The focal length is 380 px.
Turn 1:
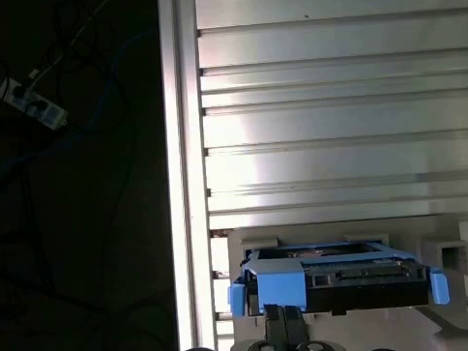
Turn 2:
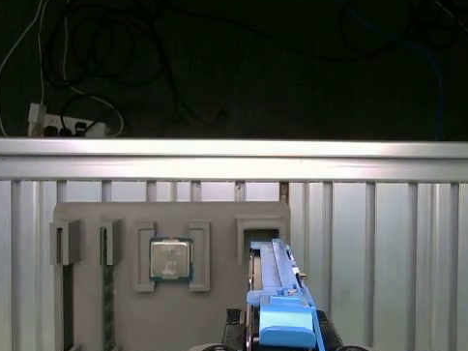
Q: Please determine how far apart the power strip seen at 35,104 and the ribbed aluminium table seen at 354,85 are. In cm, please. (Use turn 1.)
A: 116.4
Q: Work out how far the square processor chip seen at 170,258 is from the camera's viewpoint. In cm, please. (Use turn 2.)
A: 32.2
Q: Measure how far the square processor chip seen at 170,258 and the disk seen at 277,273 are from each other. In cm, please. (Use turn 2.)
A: 16.0
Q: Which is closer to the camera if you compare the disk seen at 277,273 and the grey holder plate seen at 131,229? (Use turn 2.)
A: disk
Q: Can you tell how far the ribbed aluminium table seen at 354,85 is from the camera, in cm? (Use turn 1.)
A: 37.0
